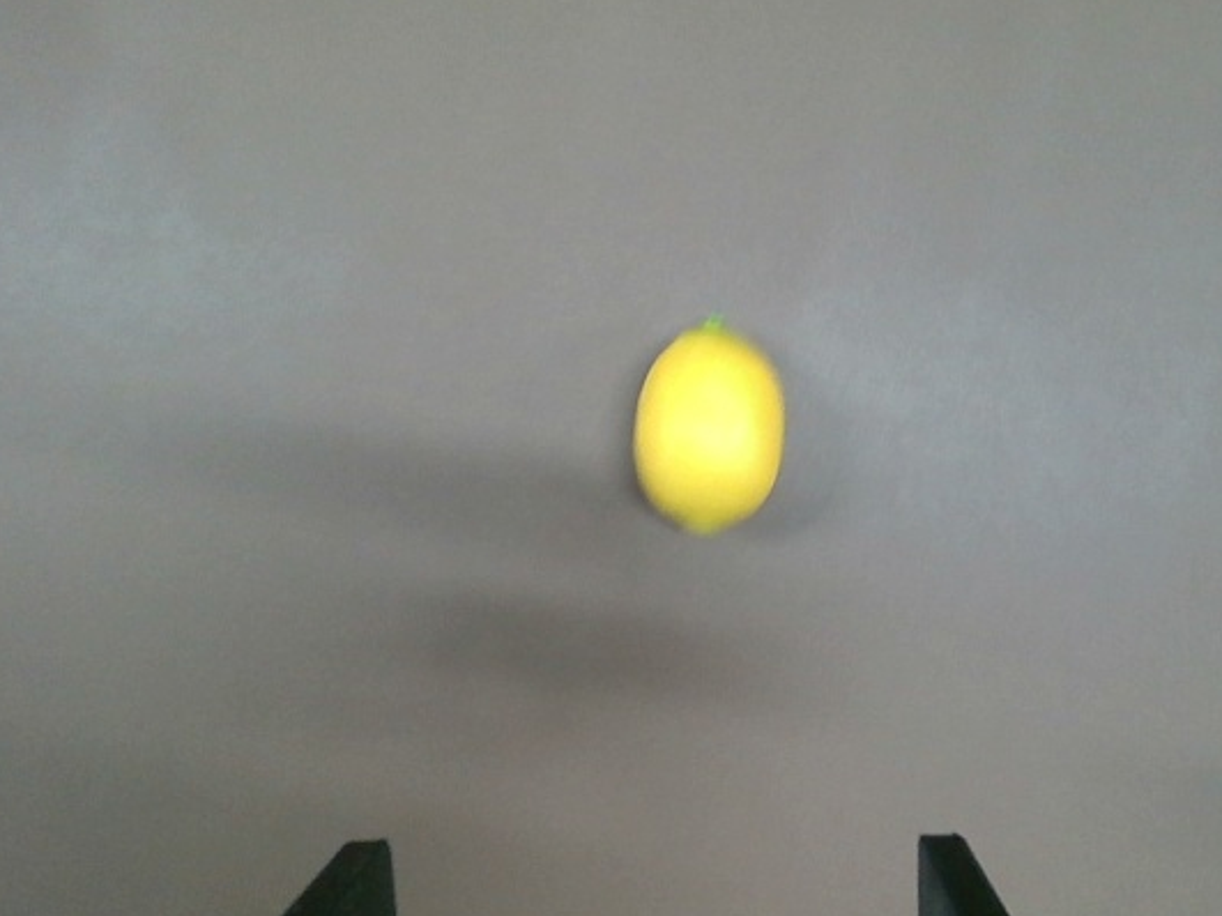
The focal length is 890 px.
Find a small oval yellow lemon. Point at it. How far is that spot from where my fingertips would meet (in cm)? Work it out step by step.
Where the fingertips would meet: pixel (658, 848), depth: about 16.4 cm
Small oval yellow lemon: pixel (707, 417), depth: about 34.5 cm
Forward = object depth - fingertip depth = 34.5 - 16.4 = 18.1 cm
Right of the fingertips: about 0.7 cm
Down from the fingertips: about -10.1 cm
Distance = sqrt(forward^2 + right^2 + down^2) = sqrt(18.1^2 + 0.7^2 + (-10.1)^2) = 20.7 cm
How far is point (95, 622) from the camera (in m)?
0.417
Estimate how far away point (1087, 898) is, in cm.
41.0
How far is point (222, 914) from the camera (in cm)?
42.5
